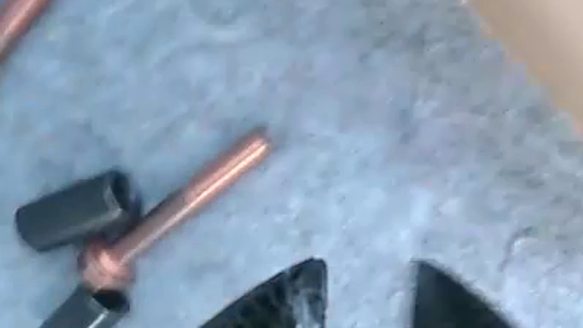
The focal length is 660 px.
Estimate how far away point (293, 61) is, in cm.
20.1
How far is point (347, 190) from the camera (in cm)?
21.5
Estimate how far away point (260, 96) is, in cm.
20.5
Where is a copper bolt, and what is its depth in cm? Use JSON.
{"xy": [105, 264], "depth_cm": 21.0}
